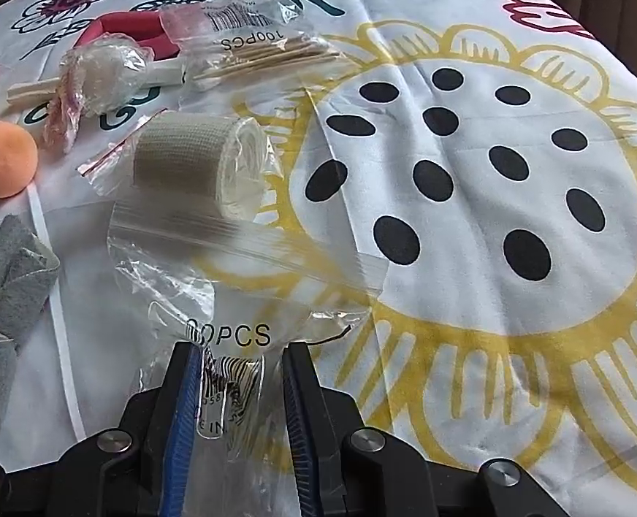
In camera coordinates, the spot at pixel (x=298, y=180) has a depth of 173 millimetres.
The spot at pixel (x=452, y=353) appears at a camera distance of 128 millimetres.
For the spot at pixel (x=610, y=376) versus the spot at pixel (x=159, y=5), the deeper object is the spot at pixel (x=159, y=5).
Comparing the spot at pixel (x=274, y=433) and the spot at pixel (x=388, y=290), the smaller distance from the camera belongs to the spot at pixel (x=274, y=433).
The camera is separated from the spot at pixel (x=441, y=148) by 177 millimetres.
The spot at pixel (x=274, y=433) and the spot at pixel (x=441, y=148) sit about 127 millimetres from each other.
